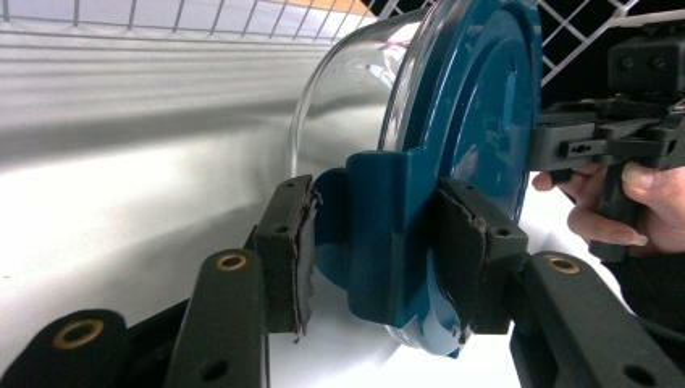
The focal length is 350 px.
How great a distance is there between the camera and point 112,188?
0.14 m

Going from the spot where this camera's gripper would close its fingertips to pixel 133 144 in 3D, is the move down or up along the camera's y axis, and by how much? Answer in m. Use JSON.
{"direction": "up", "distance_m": 0.030}

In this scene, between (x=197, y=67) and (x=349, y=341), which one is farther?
(x=197, y=67)

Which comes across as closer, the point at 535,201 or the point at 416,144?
the point at 416,144

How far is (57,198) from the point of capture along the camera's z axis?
0.13m

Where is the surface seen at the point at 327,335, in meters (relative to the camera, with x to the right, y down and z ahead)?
(-0.007, 0.067, 0.167)

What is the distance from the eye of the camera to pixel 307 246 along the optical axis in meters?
0.08

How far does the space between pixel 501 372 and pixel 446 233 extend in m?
0.17

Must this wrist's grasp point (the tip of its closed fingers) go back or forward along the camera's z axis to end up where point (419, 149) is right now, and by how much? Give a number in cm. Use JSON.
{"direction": "back", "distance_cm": 2.3}

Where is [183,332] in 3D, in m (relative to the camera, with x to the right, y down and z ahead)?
(-0.024, 0.021, 0.052)

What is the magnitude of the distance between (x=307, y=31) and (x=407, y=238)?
28.5 centimetres

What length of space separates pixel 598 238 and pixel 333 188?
243 mm

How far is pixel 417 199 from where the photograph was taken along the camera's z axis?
9.3 centimetres

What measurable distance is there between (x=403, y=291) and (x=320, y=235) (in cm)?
2.8

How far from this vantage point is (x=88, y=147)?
0.472 ft

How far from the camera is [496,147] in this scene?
0.17m

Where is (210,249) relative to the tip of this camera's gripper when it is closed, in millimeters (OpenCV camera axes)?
(-65, 16, 34)

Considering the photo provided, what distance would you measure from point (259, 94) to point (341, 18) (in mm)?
219

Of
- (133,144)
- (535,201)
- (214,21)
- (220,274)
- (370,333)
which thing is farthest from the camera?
(535,201)

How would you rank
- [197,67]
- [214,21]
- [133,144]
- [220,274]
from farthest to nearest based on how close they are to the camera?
[214,21] → [197,67] → [133,144] → [220,274]

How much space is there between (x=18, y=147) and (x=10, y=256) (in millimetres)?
45

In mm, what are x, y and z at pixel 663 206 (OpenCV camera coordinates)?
(199, 7, 216)

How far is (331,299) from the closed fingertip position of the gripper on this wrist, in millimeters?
82

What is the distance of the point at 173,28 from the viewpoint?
8.51 inches

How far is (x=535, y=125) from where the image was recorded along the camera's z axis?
0.627 feet

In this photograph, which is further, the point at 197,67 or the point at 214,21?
the point at 214,21

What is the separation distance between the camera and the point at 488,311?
7.4 centimetres
